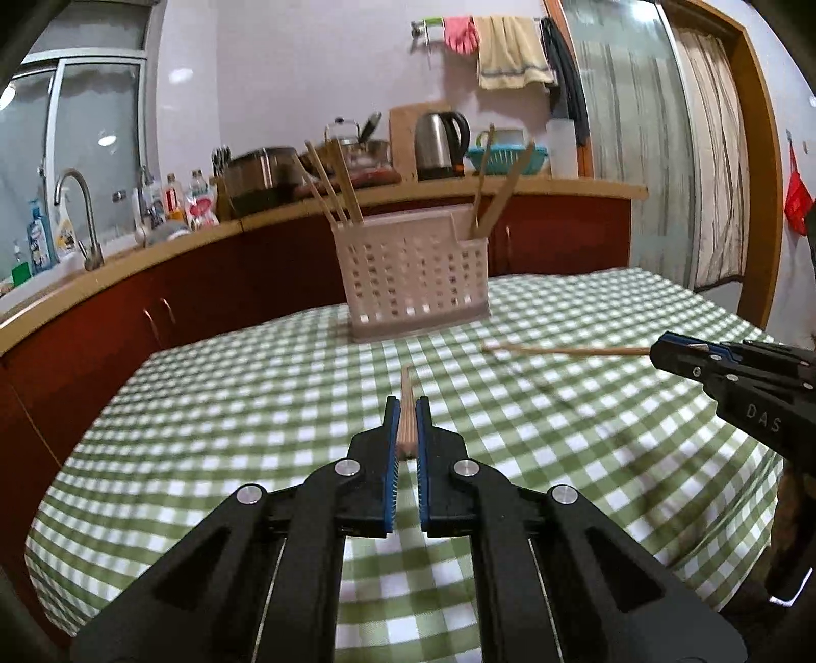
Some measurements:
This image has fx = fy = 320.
estimated depth of the perforated white plastic utensil holder: 37 centimetres
the perforated white plastic utensil holder width estimate: 18 centimetres
